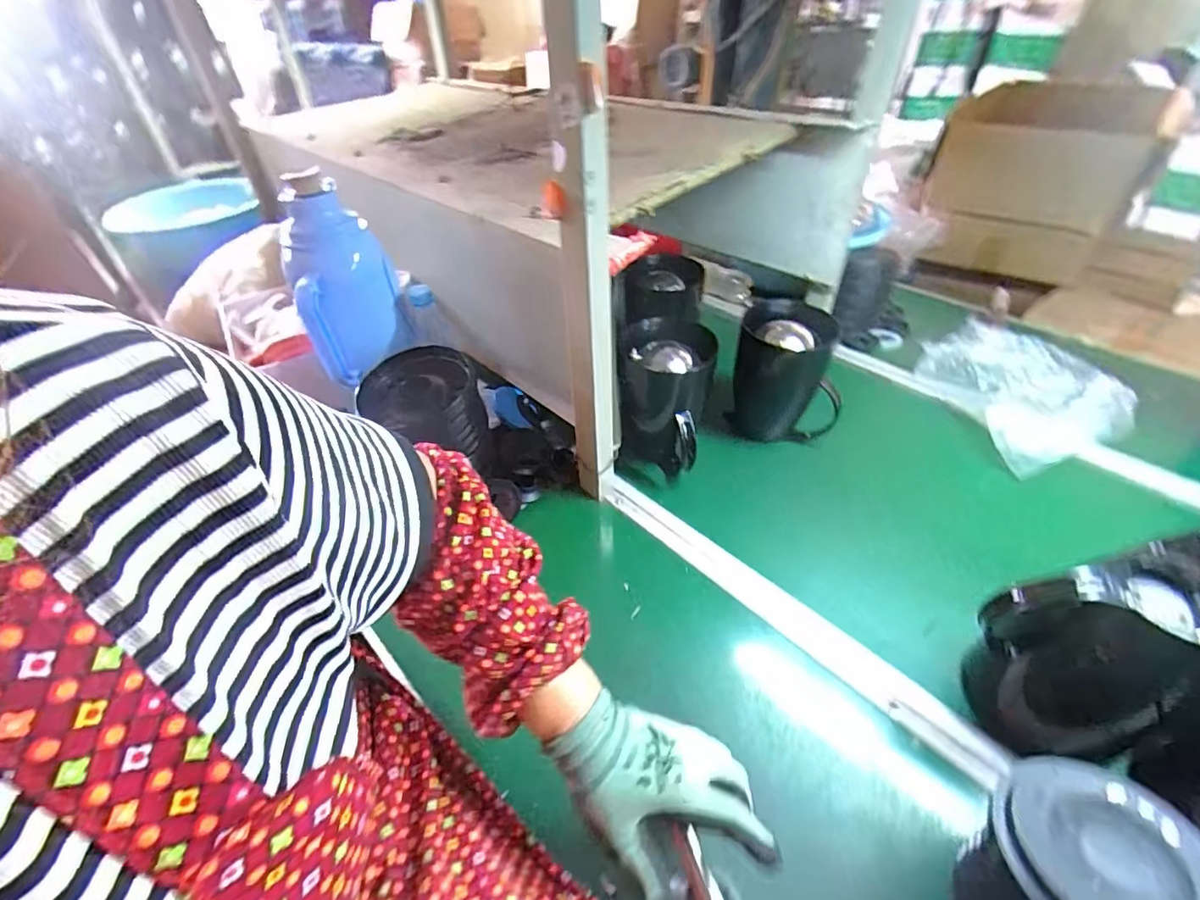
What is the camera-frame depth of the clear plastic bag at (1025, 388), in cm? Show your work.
Opposite edges: (970, 317), (1093, 443)
Physical span across the line of sight ≈ 27.0 cm
Span in the image = sqrt((1093 - 970)^2 + (443 - 317)^2) = 176 px
Focal length ≈ 520 px
Distance from the camera = focal length * physical span / span in the image = 520 * 27.0 / 176 = 79.8 cm
